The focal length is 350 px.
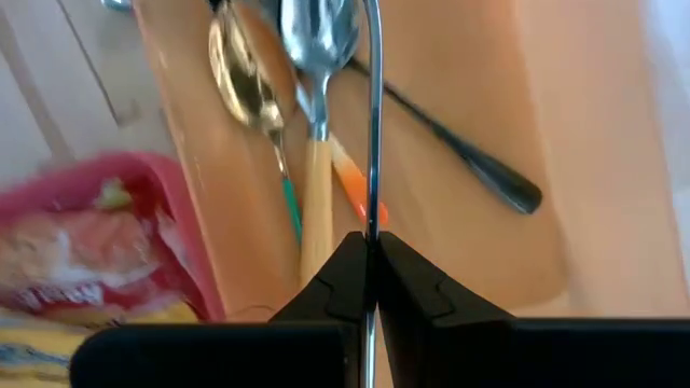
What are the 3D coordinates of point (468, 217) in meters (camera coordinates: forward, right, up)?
(0.207, 0.074, -0.015)

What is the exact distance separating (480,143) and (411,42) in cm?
7.0

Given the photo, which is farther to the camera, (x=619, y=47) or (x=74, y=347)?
(x=619, y=47)

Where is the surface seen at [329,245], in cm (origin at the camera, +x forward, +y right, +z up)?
(19.5, -0.8, -3.0)

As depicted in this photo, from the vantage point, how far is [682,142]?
0.654ft

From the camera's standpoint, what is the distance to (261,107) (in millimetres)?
186

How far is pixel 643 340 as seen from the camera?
3.6 centimetres

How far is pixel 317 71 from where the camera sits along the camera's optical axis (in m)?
0.188

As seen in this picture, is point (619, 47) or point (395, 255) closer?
point (395, 255)

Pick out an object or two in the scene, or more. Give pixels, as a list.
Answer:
- handle (373,108)

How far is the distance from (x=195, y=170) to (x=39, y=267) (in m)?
0.084

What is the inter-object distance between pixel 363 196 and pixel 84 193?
0.134 m

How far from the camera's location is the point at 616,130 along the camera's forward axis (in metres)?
0.199

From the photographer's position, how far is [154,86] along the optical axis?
203 mm

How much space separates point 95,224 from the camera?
6.05 inches

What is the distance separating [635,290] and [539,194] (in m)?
0.084

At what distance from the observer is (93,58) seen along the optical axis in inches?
7.97
